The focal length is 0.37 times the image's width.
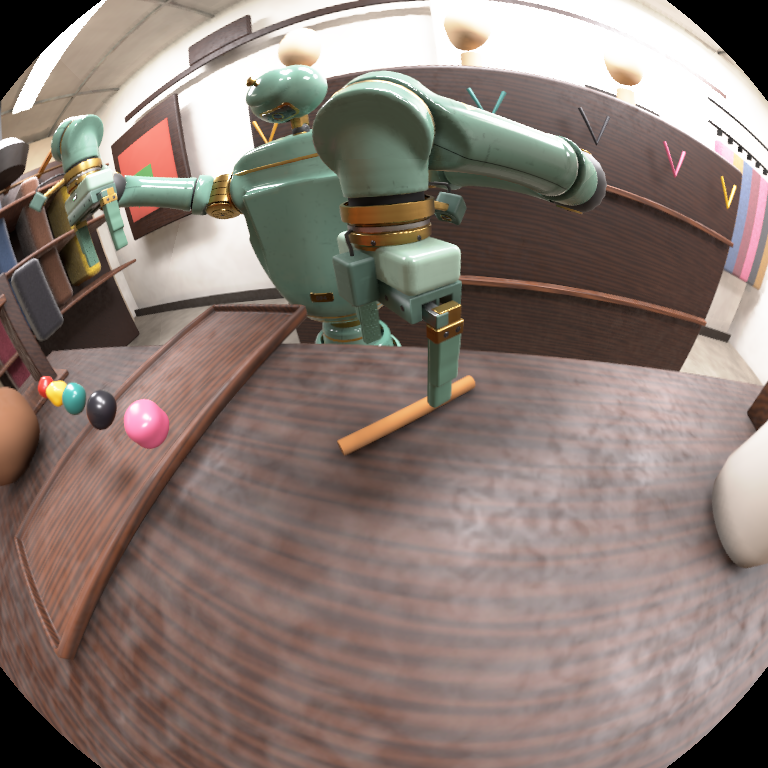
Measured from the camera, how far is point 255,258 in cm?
252.6

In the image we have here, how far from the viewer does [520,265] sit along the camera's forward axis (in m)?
1.173

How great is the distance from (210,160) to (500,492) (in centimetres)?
326.2

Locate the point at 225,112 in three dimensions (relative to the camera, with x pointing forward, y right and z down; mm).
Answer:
(1461, -1427, -2445)

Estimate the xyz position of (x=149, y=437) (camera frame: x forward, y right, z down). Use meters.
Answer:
(0.201, -0.217, 0.050)

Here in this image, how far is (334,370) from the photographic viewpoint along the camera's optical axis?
451 mm

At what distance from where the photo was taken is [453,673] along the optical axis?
147 millimetres

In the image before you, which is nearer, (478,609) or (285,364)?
(478,609)

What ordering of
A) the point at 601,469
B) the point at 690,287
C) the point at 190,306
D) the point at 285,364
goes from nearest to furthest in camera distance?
the point at 601,469 → the point at 285,364 → the point at 690,287 → the point at 190,306

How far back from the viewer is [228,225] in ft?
7.517

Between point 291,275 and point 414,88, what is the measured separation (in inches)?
22.53

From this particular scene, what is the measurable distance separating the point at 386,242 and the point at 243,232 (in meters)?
2.930

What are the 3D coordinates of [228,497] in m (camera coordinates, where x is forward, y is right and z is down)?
(0.291, -0.186, 0.136)

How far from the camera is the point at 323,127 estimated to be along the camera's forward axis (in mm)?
125

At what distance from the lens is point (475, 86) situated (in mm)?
657

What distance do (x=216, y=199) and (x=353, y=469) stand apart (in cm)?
65.9

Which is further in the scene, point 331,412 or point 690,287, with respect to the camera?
point 690,287

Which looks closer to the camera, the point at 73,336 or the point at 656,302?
the point at 656,302

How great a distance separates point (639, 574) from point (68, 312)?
3907 millimetres

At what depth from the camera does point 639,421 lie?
1.017 ft

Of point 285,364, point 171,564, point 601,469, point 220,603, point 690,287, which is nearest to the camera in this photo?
point 220,603

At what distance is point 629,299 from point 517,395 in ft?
4.584

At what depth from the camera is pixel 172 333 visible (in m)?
2.481
